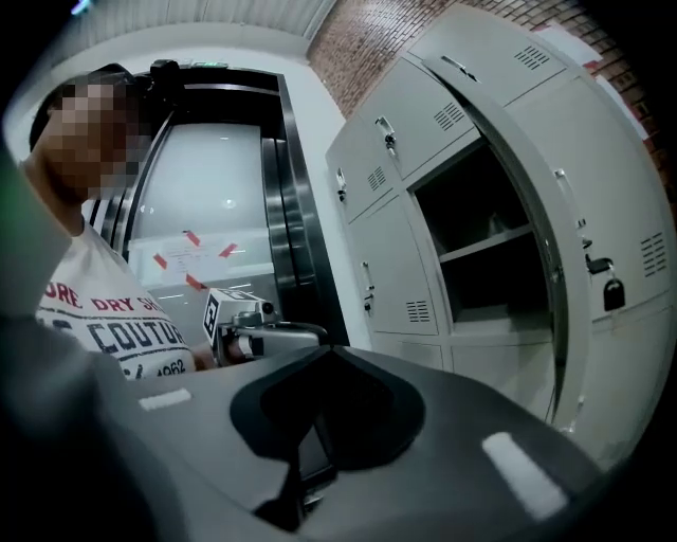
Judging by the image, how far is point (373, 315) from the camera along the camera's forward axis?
589mm

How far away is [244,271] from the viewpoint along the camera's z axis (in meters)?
0.659

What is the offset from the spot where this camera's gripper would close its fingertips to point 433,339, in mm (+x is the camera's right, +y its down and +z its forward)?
(274, 145, 284)

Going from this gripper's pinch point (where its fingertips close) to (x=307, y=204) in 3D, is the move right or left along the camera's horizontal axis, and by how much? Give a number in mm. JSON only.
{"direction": "left", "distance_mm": 124}

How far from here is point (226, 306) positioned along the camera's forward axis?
0.175 m

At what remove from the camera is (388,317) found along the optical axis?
52.9cm

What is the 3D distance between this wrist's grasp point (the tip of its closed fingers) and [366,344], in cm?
59.6

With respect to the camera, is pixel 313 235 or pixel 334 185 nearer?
pixel 313 235

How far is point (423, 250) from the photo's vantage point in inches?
15.69

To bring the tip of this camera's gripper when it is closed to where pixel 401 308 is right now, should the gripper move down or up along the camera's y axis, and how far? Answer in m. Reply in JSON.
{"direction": "down", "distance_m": 0.073}

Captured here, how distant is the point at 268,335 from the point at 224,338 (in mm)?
74

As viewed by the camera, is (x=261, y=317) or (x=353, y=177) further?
(x=353, y=177)

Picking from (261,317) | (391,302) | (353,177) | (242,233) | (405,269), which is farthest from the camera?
(242,233)

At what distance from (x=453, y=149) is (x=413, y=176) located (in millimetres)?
129

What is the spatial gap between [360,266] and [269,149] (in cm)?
98.6

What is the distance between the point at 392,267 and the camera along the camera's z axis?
19.50 inches

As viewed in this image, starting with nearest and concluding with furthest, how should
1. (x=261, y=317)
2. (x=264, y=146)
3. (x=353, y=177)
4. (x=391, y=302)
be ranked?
(x=261, y=317) < (x=391, y=302) < (x=353, y=177) < (x=264, y=146)

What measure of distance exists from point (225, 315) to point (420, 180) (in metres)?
0.516

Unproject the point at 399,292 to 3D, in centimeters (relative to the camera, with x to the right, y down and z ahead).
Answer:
(19.2, 7.5, 48.3)

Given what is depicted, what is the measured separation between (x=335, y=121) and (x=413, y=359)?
169.7 cm

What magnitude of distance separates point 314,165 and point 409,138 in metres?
0.541

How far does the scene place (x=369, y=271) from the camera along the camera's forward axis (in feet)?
1.928

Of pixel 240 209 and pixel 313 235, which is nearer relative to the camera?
pixel 313 235

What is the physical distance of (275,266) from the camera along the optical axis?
2.393 ft

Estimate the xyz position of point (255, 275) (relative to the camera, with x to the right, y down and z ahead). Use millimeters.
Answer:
(-377, 31, 678)

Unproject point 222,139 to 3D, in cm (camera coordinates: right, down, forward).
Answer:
(-76.8, -86.2, 74.3)

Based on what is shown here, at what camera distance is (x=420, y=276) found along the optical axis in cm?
41.5
